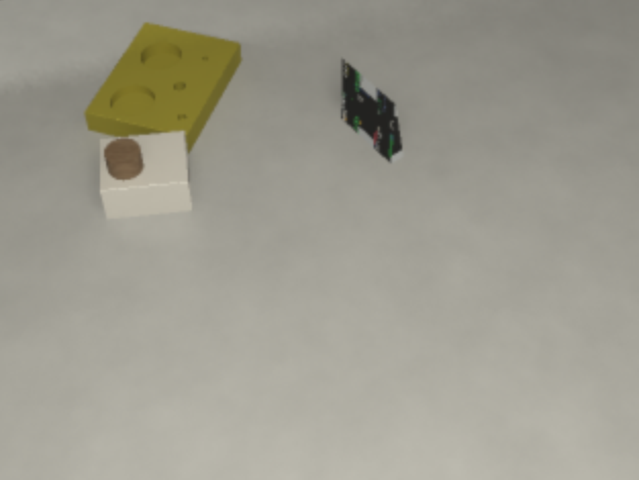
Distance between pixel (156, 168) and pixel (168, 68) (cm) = 14
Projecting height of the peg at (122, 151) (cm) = 2
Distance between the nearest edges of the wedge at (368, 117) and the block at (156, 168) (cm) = 14
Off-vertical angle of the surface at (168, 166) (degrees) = 90
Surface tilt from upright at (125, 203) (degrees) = 0
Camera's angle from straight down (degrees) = 39
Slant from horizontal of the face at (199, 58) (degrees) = 0
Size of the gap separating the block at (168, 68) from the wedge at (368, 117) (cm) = 11
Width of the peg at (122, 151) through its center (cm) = 3
